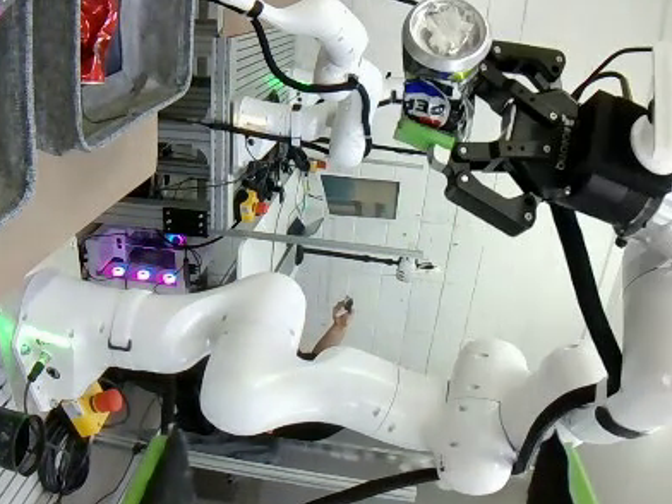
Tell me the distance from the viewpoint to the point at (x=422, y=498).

336.9 cm

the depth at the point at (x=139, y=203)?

191.9 cm

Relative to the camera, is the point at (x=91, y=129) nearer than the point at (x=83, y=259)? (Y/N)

Y

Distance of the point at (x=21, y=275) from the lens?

58.0 cm

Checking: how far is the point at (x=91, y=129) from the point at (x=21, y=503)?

61.8 cm

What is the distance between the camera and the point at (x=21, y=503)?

84.0 cm

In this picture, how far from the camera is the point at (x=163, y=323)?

80.2 cm

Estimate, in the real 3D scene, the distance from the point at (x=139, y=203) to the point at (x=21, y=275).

138.5 cm

